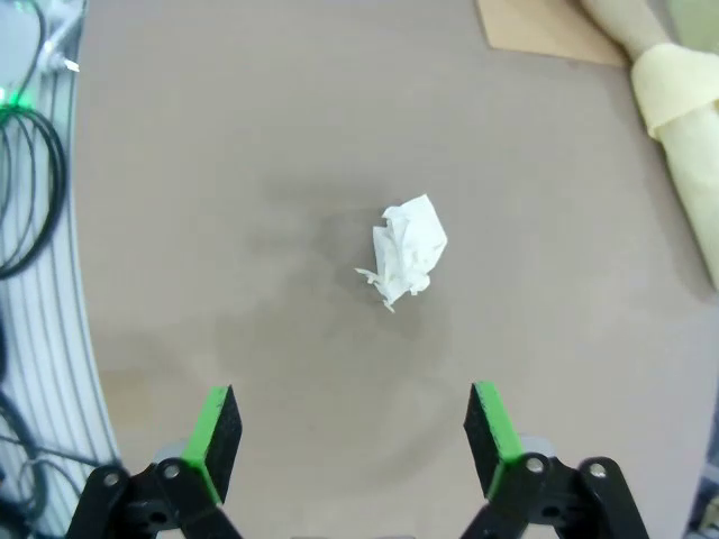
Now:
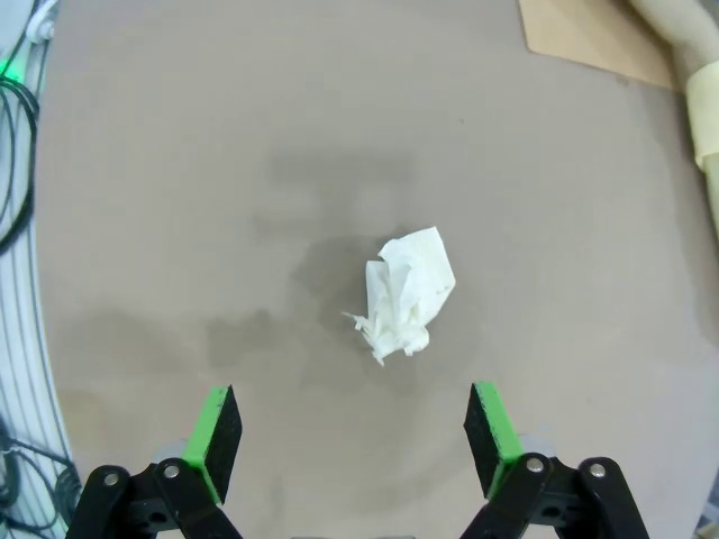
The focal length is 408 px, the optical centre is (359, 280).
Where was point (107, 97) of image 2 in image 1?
[137, 108]
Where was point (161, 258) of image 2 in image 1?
[195, 240]
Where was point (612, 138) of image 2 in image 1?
[571, 114]
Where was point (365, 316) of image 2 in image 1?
[375, 271]
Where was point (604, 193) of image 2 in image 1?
[568, 160]
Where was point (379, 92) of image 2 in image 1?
[369, 91]
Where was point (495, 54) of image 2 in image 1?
[463, 53]
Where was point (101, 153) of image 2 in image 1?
[136, 155]
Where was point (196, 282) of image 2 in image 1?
[227, 258]
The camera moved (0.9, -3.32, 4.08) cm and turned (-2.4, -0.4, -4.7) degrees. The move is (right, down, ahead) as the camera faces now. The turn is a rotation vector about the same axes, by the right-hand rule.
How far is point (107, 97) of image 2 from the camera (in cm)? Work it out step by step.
Match in image 1: (137, 108)
Lens distortion: too large to triangulate
Depth by eye: about 20.1 cm
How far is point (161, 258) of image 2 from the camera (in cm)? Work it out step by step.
Match in image 1: (195, 240)
Lens distortion: too large to triangulate
Depth by eye: about 21.5 cm
